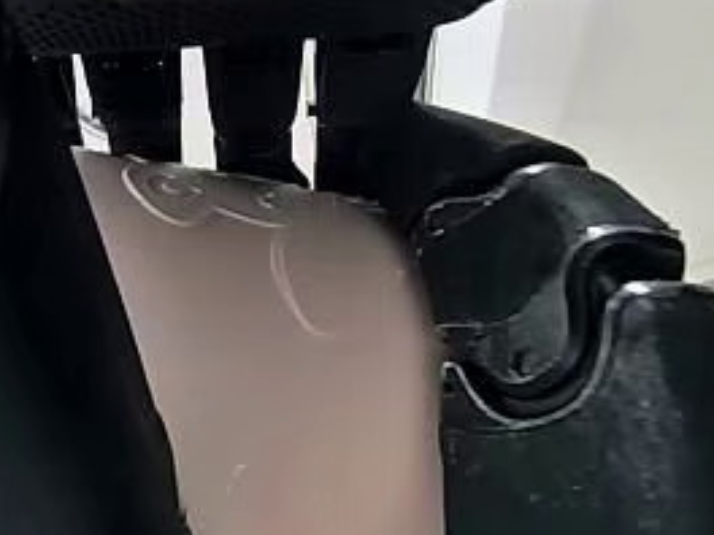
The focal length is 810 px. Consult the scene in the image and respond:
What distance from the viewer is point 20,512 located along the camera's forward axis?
68 millimetres

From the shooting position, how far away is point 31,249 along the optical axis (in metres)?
0.064

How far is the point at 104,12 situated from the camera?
0.074 meters

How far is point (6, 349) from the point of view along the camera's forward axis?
2.46 inches

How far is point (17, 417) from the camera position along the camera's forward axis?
0.212 ft

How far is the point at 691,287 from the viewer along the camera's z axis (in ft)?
0.261

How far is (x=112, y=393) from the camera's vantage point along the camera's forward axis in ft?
0.237

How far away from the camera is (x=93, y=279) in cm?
7.2

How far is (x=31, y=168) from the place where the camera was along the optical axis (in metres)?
0.065
